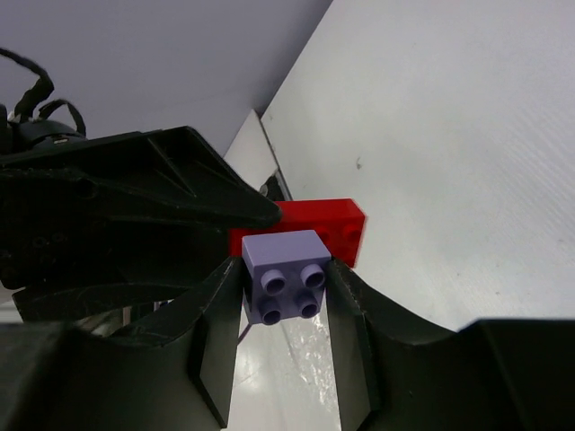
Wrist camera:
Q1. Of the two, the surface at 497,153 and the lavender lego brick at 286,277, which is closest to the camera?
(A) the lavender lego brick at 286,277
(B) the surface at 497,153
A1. A

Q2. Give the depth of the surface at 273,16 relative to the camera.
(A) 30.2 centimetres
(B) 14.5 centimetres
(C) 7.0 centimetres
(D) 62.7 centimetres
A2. D

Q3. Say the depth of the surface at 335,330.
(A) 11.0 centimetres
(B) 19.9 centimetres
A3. A

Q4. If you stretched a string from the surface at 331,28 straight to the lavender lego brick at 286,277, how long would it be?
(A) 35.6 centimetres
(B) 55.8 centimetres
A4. B

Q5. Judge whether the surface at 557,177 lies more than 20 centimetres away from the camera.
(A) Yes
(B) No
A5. A

